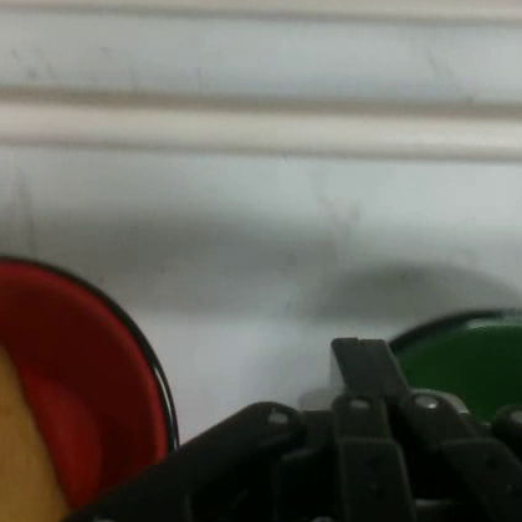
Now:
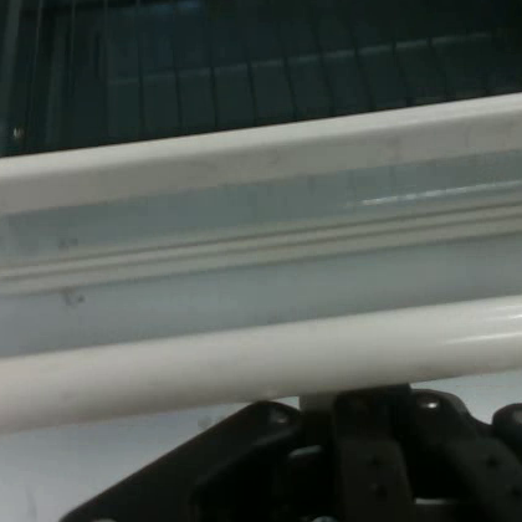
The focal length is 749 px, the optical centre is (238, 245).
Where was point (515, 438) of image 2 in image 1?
on the gripper
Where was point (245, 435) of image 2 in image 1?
on the gripper
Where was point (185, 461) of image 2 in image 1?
on the gripper
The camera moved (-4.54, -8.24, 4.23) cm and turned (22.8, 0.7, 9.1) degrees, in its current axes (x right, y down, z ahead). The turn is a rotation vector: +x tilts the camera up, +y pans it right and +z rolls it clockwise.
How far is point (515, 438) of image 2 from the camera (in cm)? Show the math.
Same point in image 1: it moves with the camera, so can't triangulate
Estimated depth ≈ 13.0 cm
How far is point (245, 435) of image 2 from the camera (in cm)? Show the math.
Same point in image 1: it moves with the camera, so can't triangulate
Estimated depth ≈ 12.5 cm
